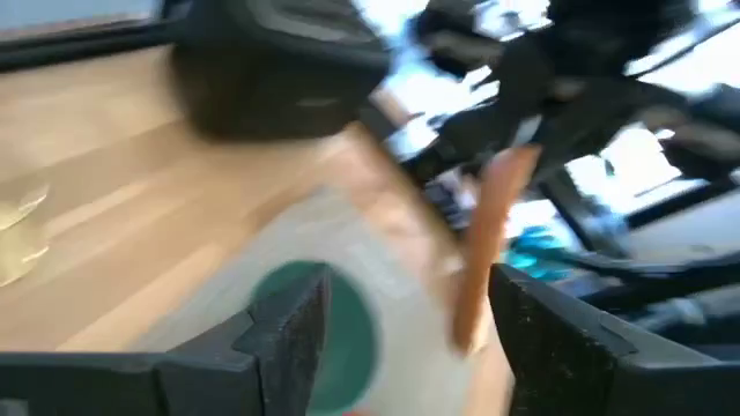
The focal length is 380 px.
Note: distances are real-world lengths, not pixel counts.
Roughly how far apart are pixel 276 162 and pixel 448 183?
34.4 cm

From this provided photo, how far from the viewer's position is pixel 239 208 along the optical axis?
454mm

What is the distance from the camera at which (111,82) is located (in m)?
0.42

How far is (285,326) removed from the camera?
0.07 m

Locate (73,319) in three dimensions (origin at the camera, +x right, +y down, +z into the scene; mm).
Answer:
(-250, 90, 308)

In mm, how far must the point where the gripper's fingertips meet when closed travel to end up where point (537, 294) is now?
38

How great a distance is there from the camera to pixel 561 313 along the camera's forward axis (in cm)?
7.3

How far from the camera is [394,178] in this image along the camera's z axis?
669 mm

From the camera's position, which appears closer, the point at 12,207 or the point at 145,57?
the point at 12,207

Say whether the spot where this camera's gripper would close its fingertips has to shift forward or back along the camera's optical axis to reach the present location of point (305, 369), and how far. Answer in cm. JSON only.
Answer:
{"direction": "back", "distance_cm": 2.7}

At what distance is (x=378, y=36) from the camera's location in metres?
0.49

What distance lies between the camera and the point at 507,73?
0.21 metres

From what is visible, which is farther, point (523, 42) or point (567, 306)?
point (523, 42)

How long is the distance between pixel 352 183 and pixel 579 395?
0.54 m

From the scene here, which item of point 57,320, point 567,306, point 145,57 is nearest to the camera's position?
point 567,306

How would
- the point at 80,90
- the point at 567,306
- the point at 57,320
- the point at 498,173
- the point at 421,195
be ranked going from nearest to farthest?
the point at 567,306, the point at 498,173, the point at 57,320, the point at 80,90, the point at 421,195

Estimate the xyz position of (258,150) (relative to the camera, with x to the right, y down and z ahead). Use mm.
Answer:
(-157, -83, 511)

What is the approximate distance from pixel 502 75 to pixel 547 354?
0.18 metres

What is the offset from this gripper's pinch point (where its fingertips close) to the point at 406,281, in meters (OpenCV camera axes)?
(0.040, 0.087, 0.461)

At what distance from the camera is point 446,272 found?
0.64 metres

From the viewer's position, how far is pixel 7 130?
34.0 cm

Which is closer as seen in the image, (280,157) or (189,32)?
(189,32)

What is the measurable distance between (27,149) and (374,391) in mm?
436

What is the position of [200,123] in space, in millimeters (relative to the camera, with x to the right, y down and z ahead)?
(-204, -105, 439)

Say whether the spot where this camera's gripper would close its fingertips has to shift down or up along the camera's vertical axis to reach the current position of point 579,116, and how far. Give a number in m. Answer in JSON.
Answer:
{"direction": "up", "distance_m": 0.068}

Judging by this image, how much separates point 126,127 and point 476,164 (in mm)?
480

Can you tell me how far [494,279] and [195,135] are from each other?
452mm
